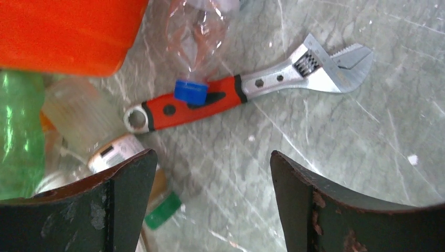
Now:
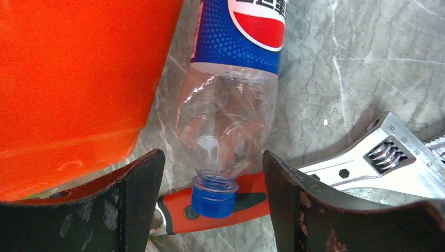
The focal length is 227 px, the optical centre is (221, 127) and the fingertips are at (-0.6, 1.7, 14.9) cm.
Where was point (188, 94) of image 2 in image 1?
[176, 6]
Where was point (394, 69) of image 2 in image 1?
[317, 8]
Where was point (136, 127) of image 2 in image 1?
[125, 44]
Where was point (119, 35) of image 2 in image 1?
out of view
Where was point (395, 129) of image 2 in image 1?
[312, 45]
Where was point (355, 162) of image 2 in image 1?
[287, 70]
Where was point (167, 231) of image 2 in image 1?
[148, 127]
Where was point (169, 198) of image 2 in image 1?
[151, 102]
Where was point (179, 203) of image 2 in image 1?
[159, 104]
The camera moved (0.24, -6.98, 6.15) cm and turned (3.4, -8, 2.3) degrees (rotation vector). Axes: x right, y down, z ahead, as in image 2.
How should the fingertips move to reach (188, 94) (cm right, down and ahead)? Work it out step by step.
Match in image 1: (176, 6)
Lens distortion: small
Corrected for the turn = (176, 6) rotated by (-3.4, 8, -2.3) degrees = (205, 26)
Shift in y = 26 - 94 = -68 px
Pixels from centre = 26 - 127 = -101 px
Depth = (focal length · move down - pixels from centre · move ahead) / shift = (227 · (-6.98) - (-101) · 6.15) / (-68) = (-1584.46 - (-621.15)) / (-68) = -963.31 / (-68) = 14.2 cm
Right of the camera = (x - centre x) · depth / focal length = (188 - 221) · 14.2 / 227 = -2.1 cm
Down from the camera = (y - centre y) · depth / focal length = (94 - 127) · 14.2 / 227 = -2.1 cm
Offset = (right, down, depth) - fingertips = (-2.1, -2.1, 14.2) - (-0.6, 1.7, 14.9) = (-1.5, -3.8, -0.7) cm
Is that point where the fingertips would close? no
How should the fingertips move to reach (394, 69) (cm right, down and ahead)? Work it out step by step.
Match in image 1: (317, 8)
Lens distortion: small
Corrected for the turn = (317, 8) rotated by (-3.4, 8, -2.3) degrees = (348, 13)
Shift in y = 13 - 69 = -56 px
Pixels from centre = 13 - 127 = -114 px
Depth = (focal length · move down - pixels from centre · move ahead) / shift = (227 · (-6.98) - (-114) · 6.15) / (-56) = (-1584.46 - (-701.1)) / (-56) = -883.36 / (-56) = 15.8 cm
Right of the camera ≈ 12.2 cm
Down from the camera ≈ -4.1 cm
Offset = (right, down, depth) - fingertips = (12.2, -4.1, 15.8) - (-0.6, 1.7, 14.9) = (12.8, -5.8, 0.9) cm
Is that point where the fingertips would close? no
